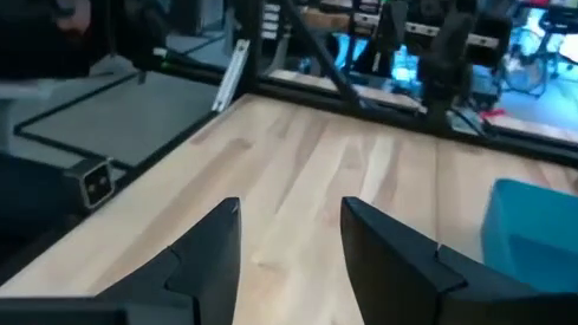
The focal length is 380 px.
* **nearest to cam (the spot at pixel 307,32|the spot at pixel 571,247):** spot at pixel 571,247
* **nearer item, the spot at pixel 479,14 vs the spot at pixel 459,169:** spot at pixel 479,14
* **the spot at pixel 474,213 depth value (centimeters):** 51.8
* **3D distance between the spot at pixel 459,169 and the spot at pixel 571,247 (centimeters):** 18.3
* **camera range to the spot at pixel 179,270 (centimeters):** 6.7
